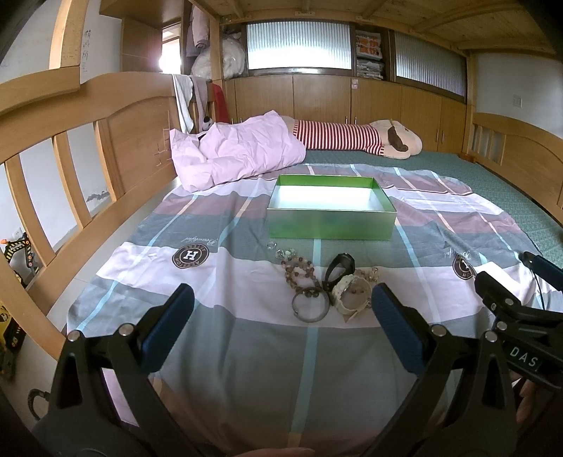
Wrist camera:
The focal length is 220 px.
Query: How far would I have to move to get from the point at x=294, y=246 to the point at x=391, y=372 in a straight line? Measure in mm.
Result: Somewhere around 301 millimeters.
Query: What's the camera's distance to the point at x=384, y=173? Measure in mm.
Result: About 798 millimeters from the camera.
Query: Could you check which is nearer to the camera, the point at x=157, y=176 or the point at x=343, y=354?
Result: The point at x=343, y=354 is closer to the camera.
Query: For my depth test, please say which of the point at x=205, y=242 and the point at x=391, y=372 is the farther object.
Result: It's the point at x=205, y=242.
Query: From where this photo was taken, how far away is the point at x=117, y=338? Measure in mm.
Result: 55 millimeters, roughly.
Query: I'd like the distance from the camera to the point at x=294, y=246. Measure in mm.
Result: 439 millimeters or so.
Query: What is the distance between the point at x=205, y=242 and the point at x=117, y=338, measured point to point? Measure in mm.
Result: About 418 millimeters, straight-line.
